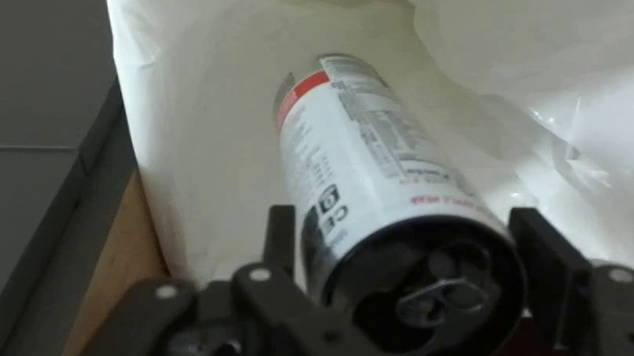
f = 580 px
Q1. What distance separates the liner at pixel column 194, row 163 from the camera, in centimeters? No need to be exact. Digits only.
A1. 35

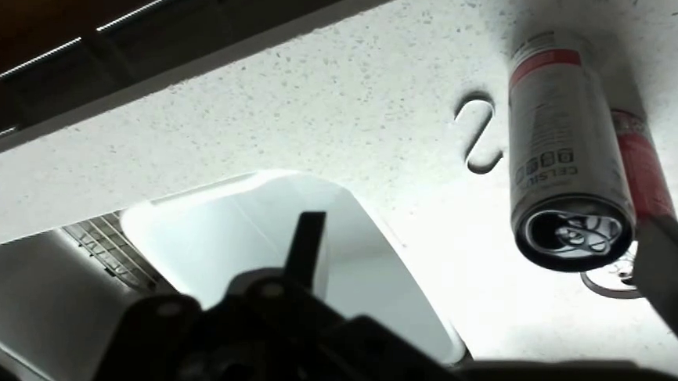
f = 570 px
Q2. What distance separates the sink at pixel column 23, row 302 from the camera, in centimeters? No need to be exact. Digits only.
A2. 93

